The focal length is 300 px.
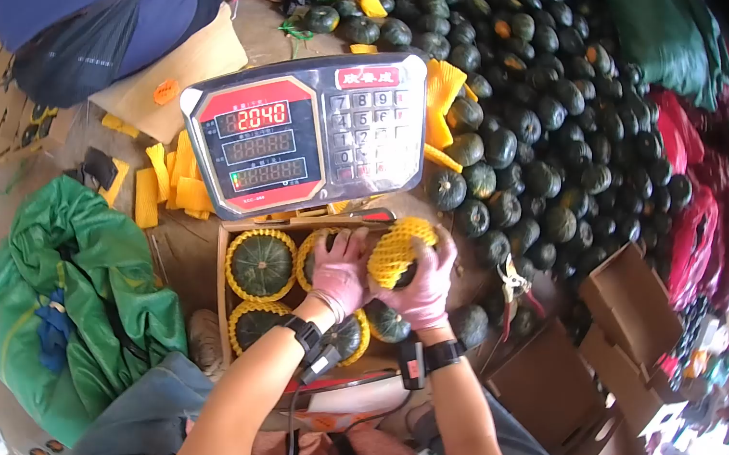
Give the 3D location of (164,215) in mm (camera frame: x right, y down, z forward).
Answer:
(-457, -37, 567)

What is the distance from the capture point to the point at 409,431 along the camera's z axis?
51.7cm

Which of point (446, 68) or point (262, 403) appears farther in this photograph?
point (446, 68)

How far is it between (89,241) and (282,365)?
52.9 centimetres

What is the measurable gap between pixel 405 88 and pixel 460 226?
0.460 meters

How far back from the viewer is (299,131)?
0.268 metres

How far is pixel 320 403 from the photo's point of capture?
0.498 metres

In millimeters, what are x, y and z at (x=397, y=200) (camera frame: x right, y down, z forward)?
(77, -62, 677)

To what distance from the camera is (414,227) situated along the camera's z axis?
403 millimetres

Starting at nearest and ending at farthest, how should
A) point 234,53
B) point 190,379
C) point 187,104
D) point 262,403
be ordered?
point 187,104 < point 262,403 < point 190,379 < point 234,53

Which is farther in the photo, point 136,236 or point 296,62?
point 136,236

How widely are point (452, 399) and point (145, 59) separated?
0.681m

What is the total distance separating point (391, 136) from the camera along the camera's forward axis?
297 millimetres

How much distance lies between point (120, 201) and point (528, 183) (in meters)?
1.049

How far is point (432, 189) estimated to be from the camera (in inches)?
25.02

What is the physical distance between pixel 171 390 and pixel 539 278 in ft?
3.032

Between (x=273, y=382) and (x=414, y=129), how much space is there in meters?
0.326

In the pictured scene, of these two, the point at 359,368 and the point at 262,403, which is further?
the point at 359,368

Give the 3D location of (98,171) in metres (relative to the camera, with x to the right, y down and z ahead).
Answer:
(-0.651, -0.163, 0.503)

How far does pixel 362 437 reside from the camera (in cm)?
50.0

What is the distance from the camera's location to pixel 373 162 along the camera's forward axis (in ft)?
1.019

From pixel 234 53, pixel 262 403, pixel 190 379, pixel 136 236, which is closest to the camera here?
pixel 262 403

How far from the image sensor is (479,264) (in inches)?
27.48
